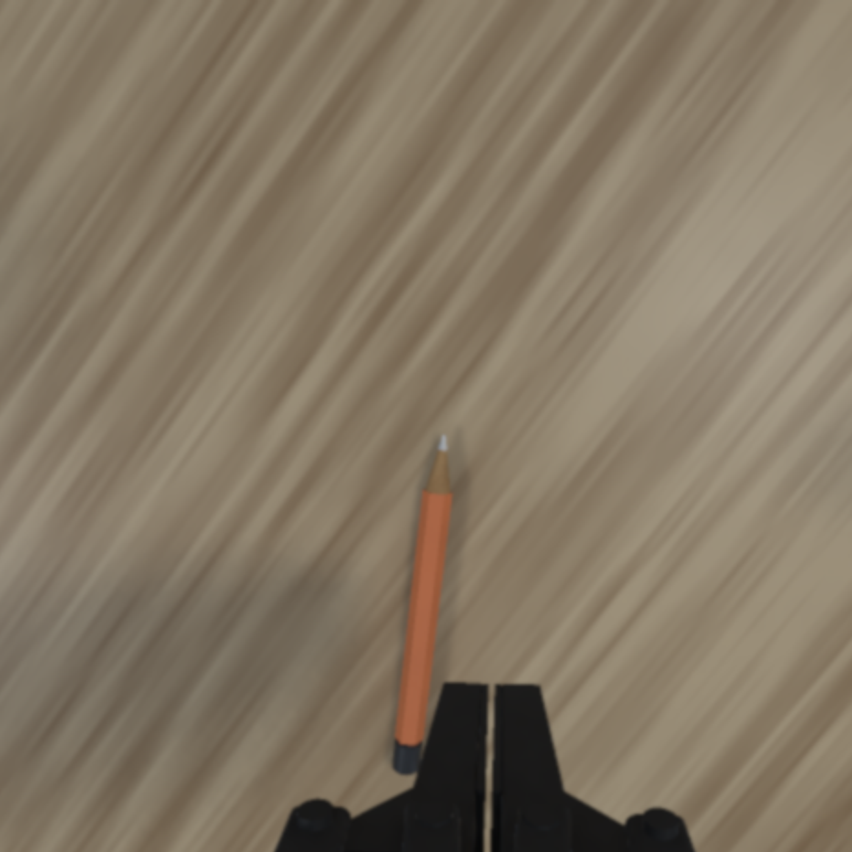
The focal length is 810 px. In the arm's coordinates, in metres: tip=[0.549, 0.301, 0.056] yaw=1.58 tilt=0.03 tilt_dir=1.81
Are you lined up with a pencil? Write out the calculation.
Pencil: at (423, 617)
Where the gripper would land: (486, 575)
Offset right in the picture ≈ -0.017 m
Offset up in the picture ≈ -0.010 m
Picture right, in the arm's axes = (cos(yaw), sin(yaw)) = (cos(1.58), sin(1.58)) = (-0.009, 1.000)
Picture up, in the arm's axes = (-sin(yaw), cos(yaw)) = (-1.000, -0.009)
Move = offset right × picture right + offset up × picture up = -0.017 × (-0.009, 1.000) + (-0.010) × (-1.000, -0.009) = (0.010, -0.017) m
Target = tip + move = (0.549, 0.301) + (0.010, -0.017) = (0.559, 0.284) m
Distance to move = √(0.010² + (-0.017)²) = 0.01972 m
Lined up (within 0.02 m)? 0.01972 < 0.02, so yes
